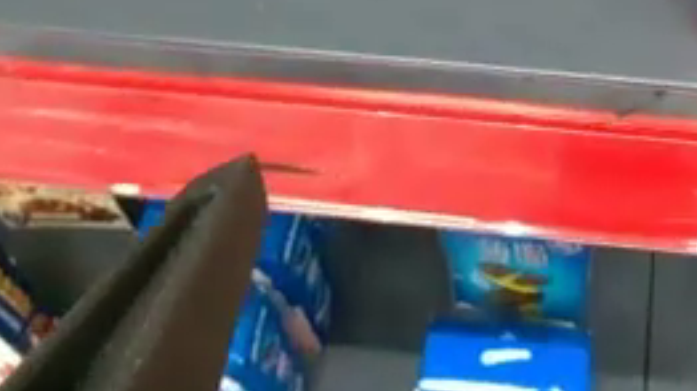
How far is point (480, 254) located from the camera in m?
0.58

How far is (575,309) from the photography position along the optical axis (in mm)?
592

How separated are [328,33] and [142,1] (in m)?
0.06

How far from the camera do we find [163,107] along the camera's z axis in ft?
0.86

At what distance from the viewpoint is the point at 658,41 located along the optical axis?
0.764 feet

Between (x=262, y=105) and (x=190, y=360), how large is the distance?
0.16 m

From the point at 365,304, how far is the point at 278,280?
116mm

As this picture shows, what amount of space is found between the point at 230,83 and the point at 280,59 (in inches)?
0.60

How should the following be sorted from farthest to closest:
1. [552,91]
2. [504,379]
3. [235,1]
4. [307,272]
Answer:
[307,272] > [504,379] > [235,1] > [552,91]

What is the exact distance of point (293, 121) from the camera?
25.2 cm

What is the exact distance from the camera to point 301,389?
63.5 centimetres

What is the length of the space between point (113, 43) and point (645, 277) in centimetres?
48.8

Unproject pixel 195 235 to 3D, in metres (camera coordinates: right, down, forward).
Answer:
(-0.017, 0.005, 0.109)

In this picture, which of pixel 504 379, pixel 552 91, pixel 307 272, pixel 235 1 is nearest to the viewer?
pixel 552 91

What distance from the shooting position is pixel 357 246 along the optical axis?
70.9cm

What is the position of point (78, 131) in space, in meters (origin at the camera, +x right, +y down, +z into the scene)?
(-0.076, -0.018, 0.276)

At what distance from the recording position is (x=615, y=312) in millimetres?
634

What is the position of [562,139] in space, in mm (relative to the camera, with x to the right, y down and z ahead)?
(57, -15, 229)

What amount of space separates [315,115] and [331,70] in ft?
0.04

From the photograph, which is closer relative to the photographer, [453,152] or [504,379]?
[453,152]

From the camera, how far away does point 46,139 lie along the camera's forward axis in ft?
0.92

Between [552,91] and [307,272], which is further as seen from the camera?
[307,272]
